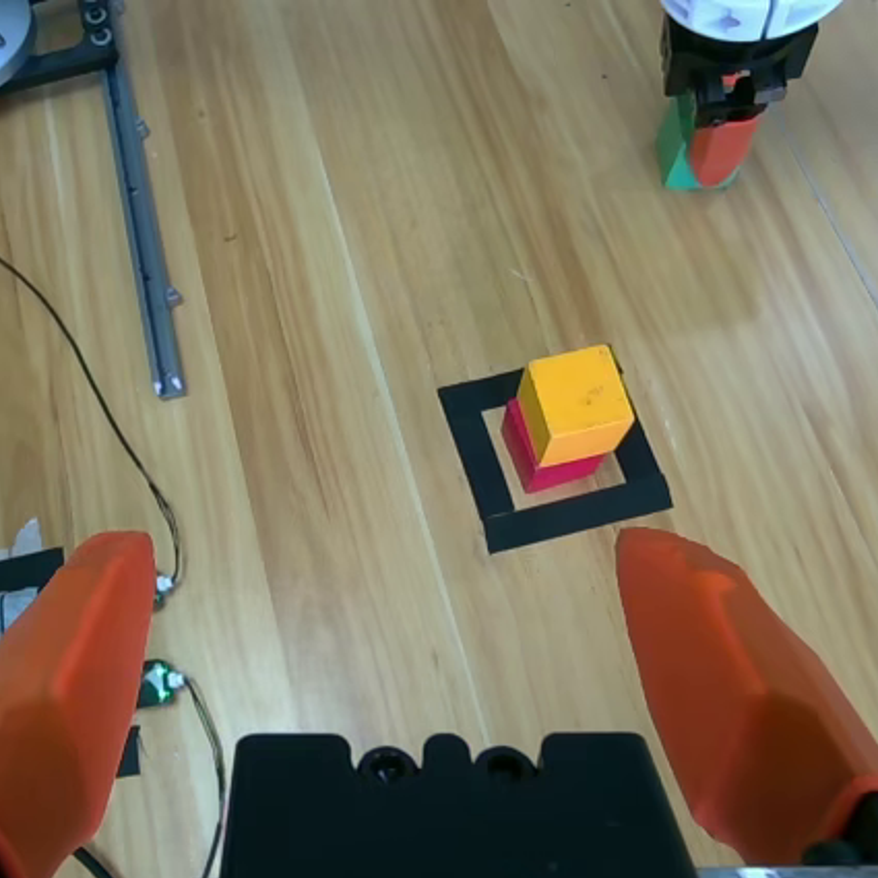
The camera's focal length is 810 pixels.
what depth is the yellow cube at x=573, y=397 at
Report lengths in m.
0.37 metres.

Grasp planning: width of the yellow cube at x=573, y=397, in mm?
48 millimetres.

